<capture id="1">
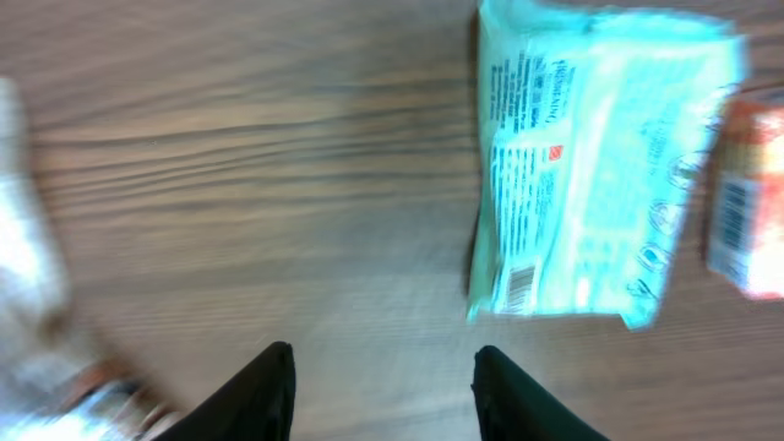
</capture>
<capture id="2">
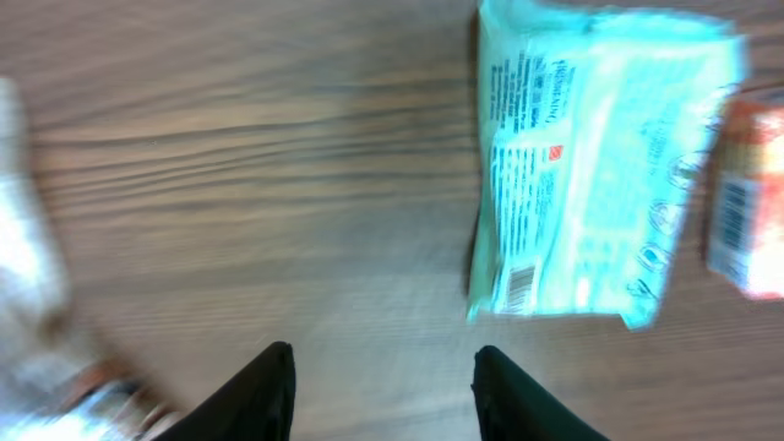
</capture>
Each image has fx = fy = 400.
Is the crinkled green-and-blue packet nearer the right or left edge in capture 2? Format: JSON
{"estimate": "right"}
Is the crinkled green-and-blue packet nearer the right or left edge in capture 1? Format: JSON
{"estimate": "right"}
